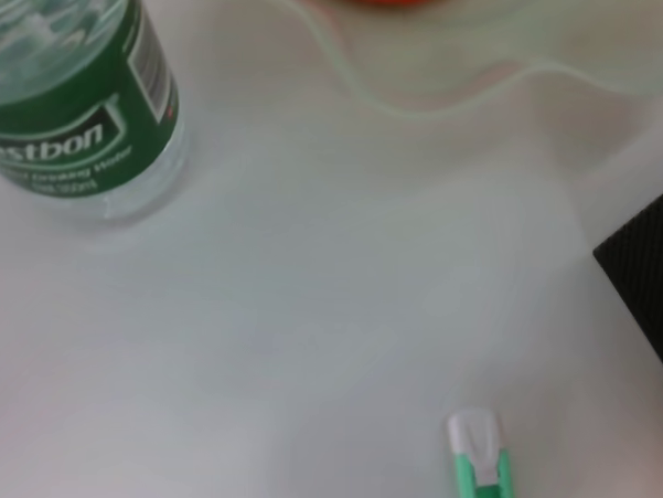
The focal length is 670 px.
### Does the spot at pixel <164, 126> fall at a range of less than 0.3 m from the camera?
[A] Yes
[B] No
A

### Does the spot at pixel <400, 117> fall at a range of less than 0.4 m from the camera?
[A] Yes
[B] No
A

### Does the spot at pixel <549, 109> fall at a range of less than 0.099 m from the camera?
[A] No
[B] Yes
A

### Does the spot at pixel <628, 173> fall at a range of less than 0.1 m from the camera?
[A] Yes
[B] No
B

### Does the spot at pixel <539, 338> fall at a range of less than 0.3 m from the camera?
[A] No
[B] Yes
B

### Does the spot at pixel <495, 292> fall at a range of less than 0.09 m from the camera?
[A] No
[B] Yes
A

